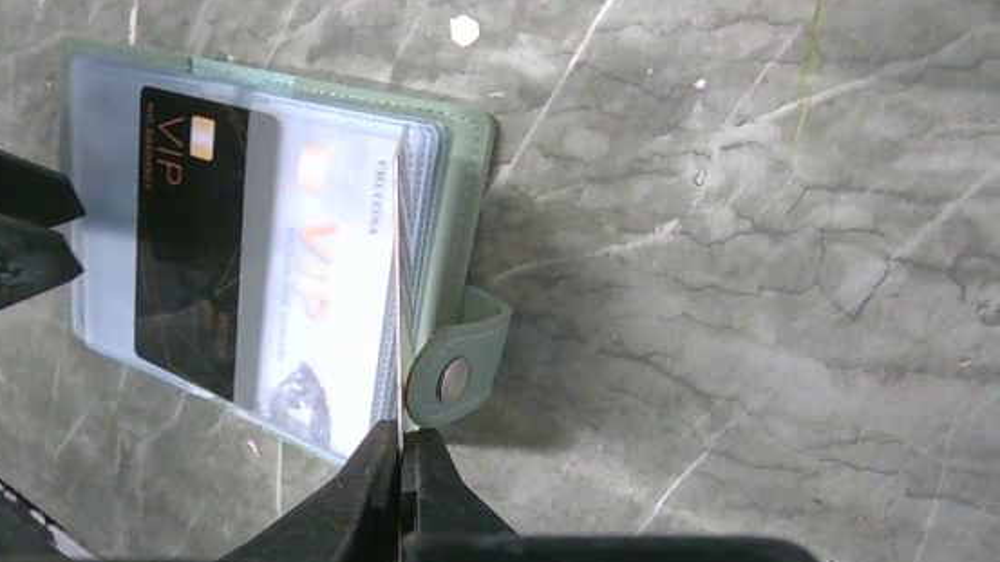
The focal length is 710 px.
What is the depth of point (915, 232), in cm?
12.7
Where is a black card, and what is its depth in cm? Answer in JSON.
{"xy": [194, 140], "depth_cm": 19.5}
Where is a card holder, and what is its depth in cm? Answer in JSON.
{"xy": [447, 347], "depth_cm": 14.5}
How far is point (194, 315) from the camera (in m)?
0.212
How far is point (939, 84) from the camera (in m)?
0.121
